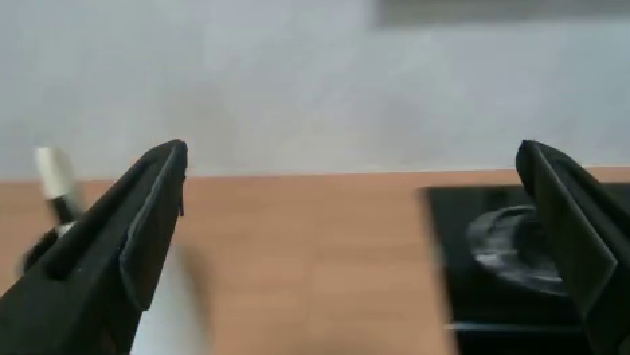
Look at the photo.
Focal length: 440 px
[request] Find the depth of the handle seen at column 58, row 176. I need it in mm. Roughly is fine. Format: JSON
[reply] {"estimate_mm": 391}
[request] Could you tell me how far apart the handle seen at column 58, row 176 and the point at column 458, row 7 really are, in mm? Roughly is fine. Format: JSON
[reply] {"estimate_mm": 675}
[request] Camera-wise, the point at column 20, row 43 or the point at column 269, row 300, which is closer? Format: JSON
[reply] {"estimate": "point at column 269, row 300"}
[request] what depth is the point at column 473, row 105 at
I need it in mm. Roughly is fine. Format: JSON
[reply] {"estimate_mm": 853}
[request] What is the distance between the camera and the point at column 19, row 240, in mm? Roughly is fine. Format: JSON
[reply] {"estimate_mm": 821}
